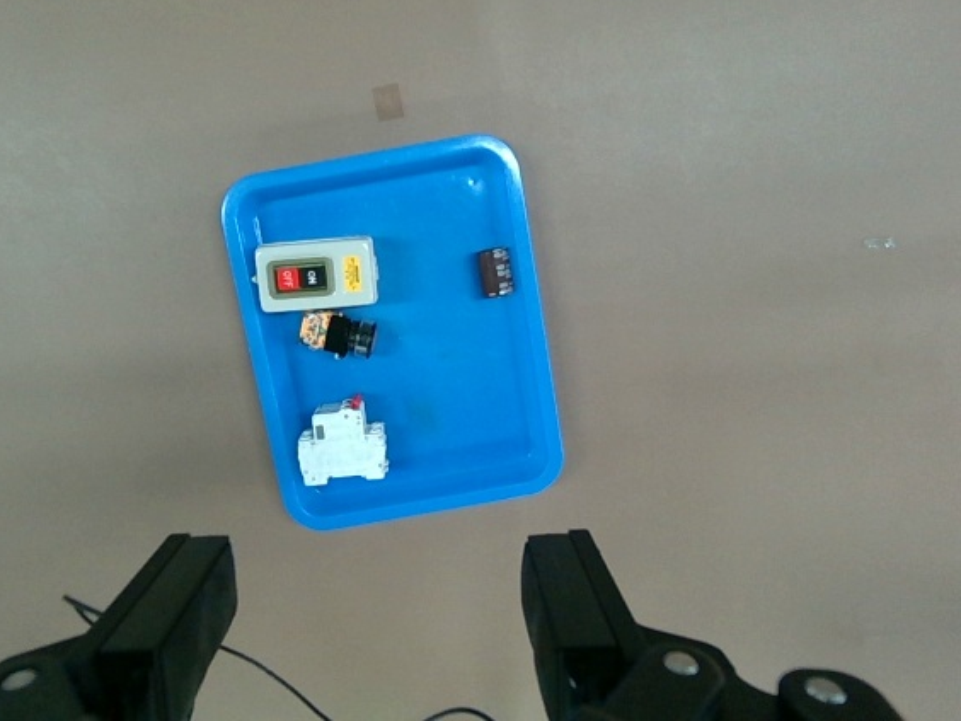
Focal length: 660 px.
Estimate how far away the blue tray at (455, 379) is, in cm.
60.7
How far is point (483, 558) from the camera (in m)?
0.658
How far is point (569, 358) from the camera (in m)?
0.628
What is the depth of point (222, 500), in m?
0.645
